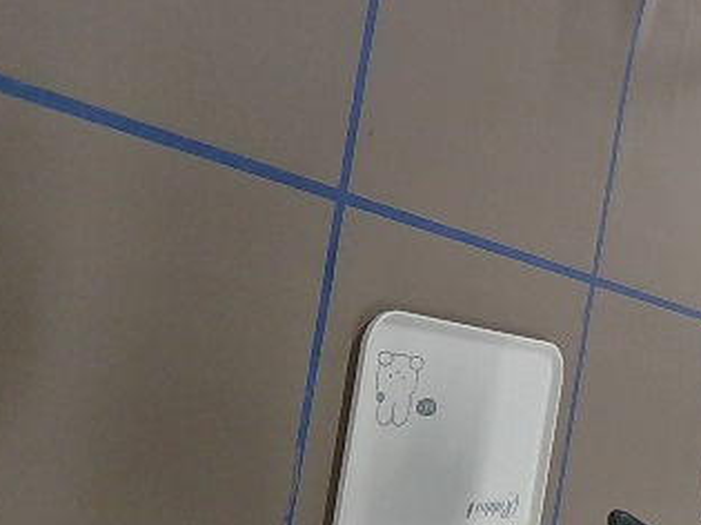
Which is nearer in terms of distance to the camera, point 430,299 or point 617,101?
point 430,299

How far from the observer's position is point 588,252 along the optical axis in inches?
43.33

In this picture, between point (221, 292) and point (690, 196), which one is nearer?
point (221, 292)

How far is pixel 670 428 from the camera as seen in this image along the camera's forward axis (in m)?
1.276

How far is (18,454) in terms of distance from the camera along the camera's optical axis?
64.8cm

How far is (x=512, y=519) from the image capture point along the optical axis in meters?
1.030

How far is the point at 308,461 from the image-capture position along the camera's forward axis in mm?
822

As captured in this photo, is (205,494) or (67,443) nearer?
(67,443)

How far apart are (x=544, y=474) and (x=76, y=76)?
2.104 feet

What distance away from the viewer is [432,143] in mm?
905

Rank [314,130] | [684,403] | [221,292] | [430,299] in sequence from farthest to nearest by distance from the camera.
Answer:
[684,403] > [430,299] > [314,130] > [221,292]

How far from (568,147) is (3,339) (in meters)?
0.619

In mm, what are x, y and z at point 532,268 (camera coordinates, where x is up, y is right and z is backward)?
(-5, 182, -1027)

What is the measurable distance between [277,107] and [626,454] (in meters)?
0.662

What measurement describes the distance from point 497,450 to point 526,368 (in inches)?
3.54

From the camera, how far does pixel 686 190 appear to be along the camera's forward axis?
1250 mm

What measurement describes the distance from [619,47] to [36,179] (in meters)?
0.686

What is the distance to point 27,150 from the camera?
2.118ft

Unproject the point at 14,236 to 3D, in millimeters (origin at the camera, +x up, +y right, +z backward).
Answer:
(13, -195, -642)

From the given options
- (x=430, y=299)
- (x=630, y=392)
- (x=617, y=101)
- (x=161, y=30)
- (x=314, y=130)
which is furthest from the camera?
(x=630, y=392)

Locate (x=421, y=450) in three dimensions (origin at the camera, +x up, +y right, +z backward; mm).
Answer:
(-169, 63, -917)

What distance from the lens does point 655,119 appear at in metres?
1.181

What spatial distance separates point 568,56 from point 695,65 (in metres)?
0.282
